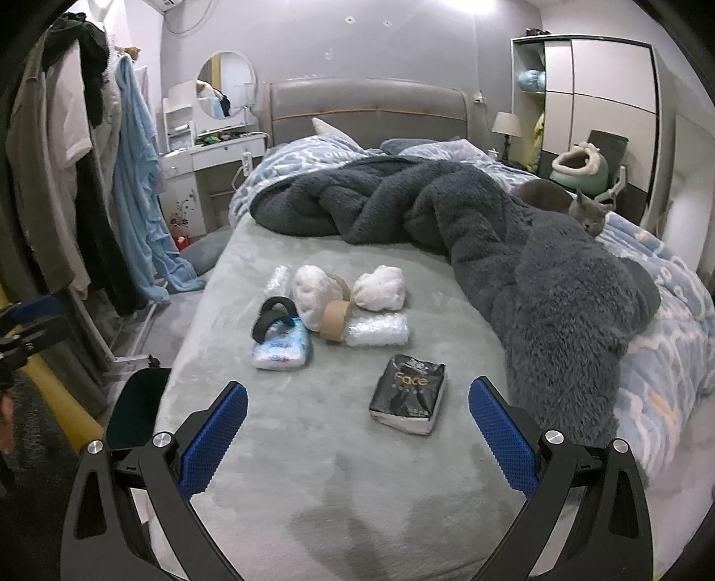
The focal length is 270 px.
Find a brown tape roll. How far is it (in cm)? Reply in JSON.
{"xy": [336, 315], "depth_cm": 28.2}
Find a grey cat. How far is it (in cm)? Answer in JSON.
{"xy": [542, 194], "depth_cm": 60.2}
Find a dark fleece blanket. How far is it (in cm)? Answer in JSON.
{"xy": [564, 307], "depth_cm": 15.1}
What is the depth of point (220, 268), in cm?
48.4
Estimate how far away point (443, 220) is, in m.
0.389
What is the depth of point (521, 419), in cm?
7.4
